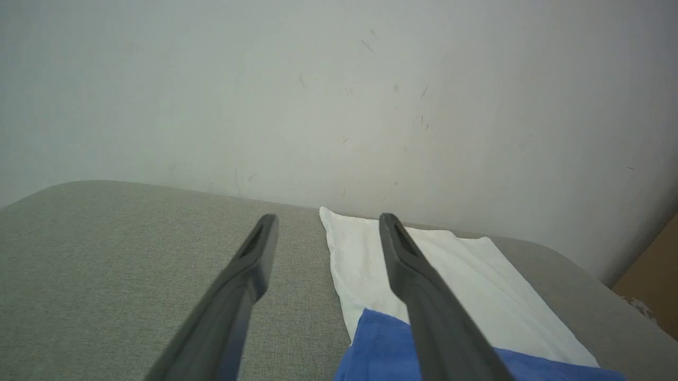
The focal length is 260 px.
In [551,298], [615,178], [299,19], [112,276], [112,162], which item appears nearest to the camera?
[112,276]

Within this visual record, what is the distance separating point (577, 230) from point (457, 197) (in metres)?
0.46

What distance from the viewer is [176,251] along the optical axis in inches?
12.56

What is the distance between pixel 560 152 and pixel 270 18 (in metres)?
0.80

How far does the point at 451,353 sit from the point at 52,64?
0.84m

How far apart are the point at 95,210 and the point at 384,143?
567mm

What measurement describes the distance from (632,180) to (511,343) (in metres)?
0.86

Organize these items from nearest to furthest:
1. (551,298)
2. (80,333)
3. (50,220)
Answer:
(80,333) → (50,220) → (551,298)

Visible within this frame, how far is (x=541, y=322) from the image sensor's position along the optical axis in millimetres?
344

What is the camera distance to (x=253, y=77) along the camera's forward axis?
563 millimetres

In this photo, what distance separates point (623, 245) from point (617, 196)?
9.37 inches

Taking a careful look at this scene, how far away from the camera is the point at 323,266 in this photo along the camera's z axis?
34.6cm

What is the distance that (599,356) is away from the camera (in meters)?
0.31

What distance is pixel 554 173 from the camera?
71.8cm

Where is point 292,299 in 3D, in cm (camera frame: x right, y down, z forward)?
(-5.1, 10.9, 28.7)

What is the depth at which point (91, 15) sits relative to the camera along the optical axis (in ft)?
1.59

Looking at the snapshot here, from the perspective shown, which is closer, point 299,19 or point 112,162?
point 299,19

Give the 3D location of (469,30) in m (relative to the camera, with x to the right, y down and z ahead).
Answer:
(0.282, -0.370, 0.554)

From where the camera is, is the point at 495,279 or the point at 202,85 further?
the point at 202,85

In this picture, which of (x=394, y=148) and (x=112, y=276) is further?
(x=394, y=148)

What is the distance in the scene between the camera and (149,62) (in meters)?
0.53

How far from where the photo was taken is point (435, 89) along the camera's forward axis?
600 mm

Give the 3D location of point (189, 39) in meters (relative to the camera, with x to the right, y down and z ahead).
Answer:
(-0.305, -0.330, 0.522)
